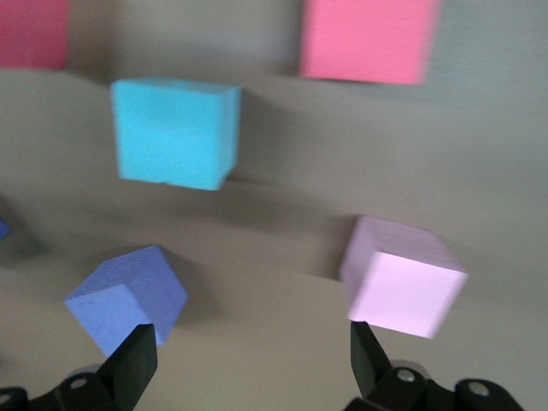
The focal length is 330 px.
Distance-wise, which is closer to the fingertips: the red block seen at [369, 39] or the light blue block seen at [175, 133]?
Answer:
The light blue block
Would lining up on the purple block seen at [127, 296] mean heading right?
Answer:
No
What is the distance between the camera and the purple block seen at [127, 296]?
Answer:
~10.1 inches
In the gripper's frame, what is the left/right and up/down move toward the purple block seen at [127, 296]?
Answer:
Left 4.1 inches, down 0.8 inches
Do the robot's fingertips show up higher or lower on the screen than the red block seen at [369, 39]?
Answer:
Lower
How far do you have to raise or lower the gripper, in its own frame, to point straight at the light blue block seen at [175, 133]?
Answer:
Up 3.9 inches
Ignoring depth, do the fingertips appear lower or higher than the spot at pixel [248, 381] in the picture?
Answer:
Higher
